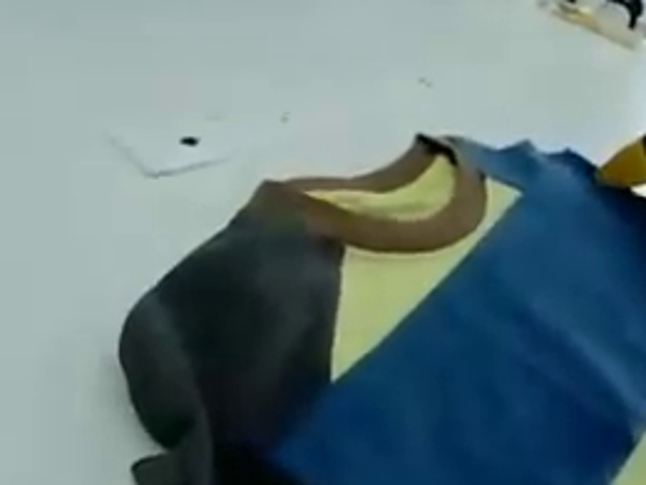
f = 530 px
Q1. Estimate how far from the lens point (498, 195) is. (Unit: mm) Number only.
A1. 272

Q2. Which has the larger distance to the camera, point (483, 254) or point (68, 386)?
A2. point (483, 254)

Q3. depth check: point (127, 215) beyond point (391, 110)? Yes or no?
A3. No.

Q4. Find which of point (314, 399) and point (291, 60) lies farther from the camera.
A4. point (291, 60)

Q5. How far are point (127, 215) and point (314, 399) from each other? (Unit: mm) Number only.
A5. 116

